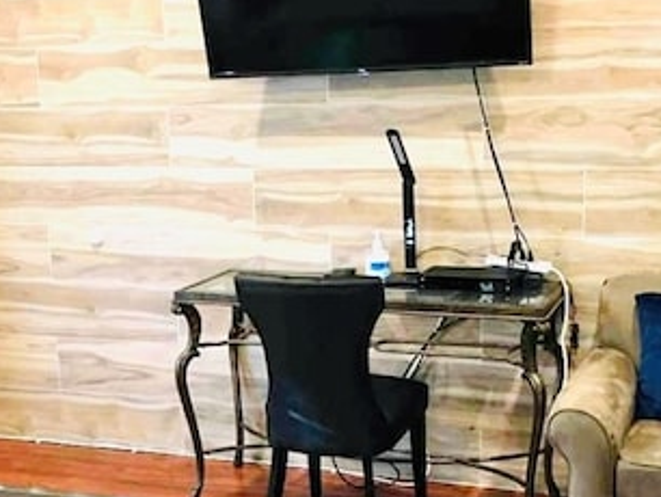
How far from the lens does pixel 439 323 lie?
420 centimetres

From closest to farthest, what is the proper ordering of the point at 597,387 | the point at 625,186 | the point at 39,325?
the point at 597,387
the point at 625,186
the point at 39,325

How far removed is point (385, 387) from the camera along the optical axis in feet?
12.2

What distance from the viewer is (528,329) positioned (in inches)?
144

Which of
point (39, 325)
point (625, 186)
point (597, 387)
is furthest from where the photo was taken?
point (39, 325)

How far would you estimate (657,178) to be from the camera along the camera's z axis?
3.90 meters

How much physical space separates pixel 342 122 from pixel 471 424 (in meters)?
1.19

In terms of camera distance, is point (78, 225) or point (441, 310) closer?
point (441, 310)

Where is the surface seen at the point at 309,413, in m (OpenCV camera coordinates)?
(-0.06, 0.50, 3.46)

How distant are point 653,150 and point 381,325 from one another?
1127 millimetres

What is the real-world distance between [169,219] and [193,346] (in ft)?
1.98

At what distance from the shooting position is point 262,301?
3.36m

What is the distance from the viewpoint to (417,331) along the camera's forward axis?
4243 millimetres

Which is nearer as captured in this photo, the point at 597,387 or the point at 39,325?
the point at 597,387

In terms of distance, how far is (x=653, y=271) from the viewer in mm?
3903

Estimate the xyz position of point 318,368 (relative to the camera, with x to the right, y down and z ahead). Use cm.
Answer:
(-4, 35, 339)

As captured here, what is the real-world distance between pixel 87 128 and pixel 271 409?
1.60 meters

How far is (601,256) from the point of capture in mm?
3986

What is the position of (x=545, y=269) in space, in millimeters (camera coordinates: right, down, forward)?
(732, 73, 4011)

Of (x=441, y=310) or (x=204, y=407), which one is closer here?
(x=441, y=310)

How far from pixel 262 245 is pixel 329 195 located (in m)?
0.33

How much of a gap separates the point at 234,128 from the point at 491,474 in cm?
158

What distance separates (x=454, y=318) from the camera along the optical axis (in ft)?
13.2
